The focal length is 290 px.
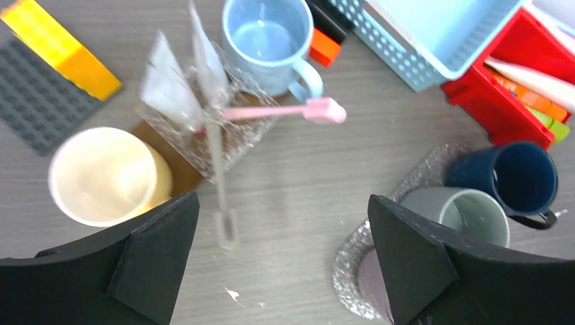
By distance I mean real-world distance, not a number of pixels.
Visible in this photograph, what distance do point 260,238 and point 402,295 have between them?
0.929ft

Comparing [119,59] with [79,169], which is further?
[119,59]

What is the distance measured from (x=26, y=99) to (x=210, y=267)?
29.7 cm

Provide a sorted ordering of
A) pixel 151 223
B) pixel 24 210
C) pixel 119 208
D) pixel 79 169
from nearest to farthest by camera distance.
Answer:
pixel 151 223
pixel 79 169
pixel 119 208
pixel 24 210

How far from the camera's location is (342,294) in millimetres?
381

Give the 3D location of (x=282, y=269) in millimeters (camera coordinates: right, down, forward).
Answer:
(-6, 135, 374)

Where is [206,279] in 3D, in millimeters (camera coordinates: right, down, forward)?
(-100, 144, 360)

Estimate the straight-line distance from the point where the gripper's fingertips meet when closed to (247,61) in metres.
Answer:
0.184

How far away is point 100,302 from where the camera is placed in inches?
2.82

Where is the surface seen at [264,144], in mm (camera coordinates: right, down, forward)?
(-31, -25, 389)

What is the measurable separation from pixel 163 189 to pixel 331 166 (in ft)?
0.713

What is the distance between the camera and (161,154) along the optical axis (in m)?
0.345

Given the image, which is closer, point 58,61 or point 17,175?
point 58,61

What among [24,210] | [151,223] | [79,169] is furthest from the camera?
[24,210]

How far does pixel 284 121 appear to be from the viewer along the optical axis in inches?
15.62

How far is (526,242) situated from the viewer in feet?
1.406

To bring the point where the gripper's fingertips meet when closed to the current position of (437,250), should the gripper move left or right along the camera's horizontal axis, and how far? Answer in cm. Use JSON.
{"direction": "right", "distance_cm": 4.5}

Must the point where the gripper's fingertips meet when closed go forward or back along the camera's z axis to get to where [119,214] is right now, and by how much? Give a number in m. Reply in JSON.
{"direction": "forward", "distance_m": 0.129}

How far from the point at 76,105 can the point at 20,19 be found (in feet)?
0.356

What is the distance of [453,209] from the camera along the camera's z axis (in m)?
0.410

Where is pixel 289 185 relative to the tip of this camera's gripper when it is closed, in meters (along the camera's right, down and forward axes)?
(0.006, 0.010, 0.239)

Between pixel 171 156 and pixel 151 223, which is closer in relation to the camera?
pixel 151 223

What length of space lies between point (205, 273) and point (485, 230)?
0.346 m

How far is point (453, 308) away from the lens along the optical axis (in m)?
0.074

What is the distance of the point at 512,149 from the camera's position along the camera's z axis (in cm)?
35.6

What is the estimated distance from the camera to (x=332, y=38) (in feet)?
1.321

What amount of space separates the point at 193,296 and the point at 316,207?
0.189 meters
